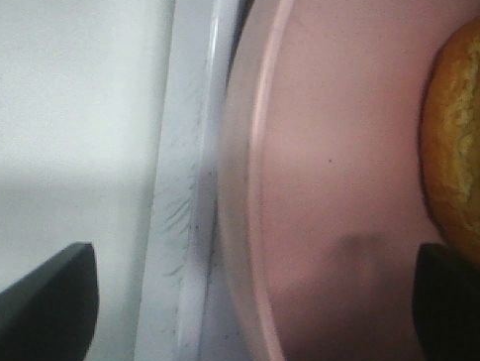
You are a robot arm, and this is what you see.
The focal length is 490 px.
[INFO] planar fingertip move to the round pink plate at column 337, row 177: 2.7 cm to the right and 0.5 cm up
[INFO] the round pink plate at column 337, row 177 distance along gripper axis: 4.9 cm
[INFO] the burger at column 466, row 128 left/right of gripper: right
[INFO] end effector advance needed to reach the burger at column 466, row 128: 6.3 cm
